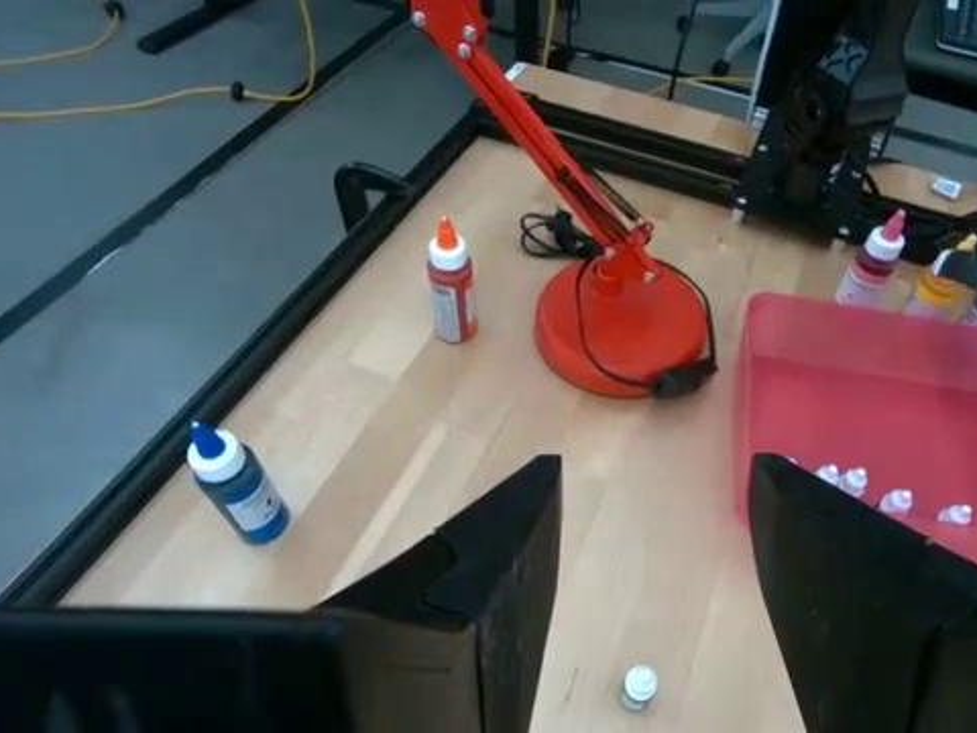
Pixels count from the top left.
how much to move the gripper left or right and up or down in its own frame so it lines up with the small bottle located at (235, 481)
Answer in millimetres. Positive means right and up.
(-215, -136)

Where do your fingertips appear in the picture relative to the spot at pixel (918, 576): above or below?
above

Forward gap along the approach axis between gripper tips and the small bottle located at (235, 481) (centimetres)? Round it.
24

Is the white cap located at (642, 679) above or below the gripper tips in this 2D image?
below

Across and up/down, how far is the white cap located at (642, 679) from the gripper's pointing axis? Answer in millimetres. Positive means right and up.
(24, -238)

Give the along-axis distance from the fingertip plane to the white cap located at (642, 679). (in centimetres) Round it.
20

